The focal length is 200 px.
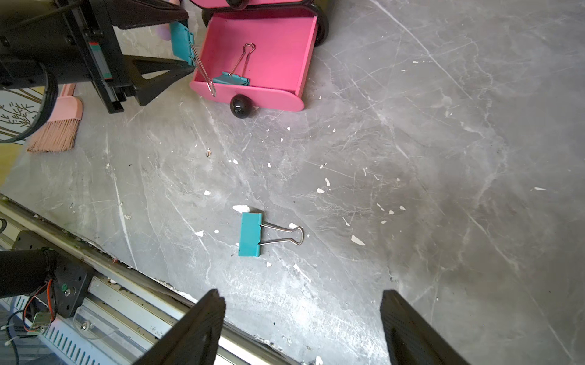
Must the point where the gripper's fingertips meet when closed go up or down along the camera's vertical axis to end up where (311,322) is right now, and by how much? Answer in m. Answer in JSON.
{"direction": "down", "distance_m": 0.098}

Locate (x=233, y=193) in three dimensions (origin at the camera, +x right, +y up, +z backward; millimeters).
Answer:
(-92, -13, -294)

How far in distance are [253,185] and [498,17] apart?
14.52 inches

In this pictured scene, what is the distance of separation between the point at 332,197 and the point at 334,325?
0.438 ft

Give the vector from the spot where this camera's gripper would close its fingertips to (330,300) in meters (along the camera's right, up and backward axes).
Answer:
(0.035, -0.074, -0.139)

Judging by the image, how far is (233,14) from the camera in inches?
12.53

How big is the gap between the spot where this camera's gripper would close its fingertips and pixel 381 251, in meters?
0.167

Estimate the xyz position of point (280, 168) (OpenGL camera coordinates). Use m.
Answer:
(-0.025, 0.019, -0.285)

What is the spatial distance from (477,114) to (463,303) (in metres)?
0.193

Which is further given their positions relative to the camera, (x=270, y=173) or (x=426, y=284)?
(x=270, y=173)

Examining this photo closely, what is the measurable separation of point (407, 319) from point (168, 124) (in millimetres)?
413

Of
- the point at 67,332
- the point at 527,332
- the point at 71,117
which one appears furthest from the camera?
the point at 71,117

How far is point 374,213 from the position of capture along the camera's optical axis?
0.242 metres

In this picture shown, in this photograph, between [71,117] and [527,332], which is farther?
[71,117]

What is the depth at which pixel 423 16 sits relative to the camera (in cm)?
28.0

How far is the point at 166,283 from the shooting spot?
0.952 ft

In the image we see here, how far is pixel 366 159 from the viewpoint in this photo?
0.846ft

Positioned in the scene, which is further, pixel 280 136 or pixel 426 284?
pixel 280 136

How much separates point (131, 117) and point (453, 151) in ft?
1.697

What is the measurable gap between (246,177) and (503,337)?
1.046ft

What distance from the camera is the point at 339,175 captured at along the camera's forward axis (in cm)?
26.2

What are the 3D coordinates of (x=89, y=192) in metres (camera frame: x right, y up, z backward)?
(-0.376, -0.015, -0.368)

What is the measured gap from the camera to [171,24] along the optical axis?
22.8cm

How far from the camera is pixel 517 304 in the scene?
0.636ft

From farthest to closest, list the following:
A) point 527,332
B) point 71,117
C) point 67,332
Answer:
point 71,117 > point 67,332 > point 527,332

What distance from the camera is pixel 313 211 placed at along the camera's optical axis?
0.854 ft

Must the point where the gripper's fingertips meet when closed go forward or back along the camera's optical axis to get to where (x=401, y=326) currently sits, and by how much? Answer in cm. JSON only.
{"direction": "back", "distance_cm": 2.0}
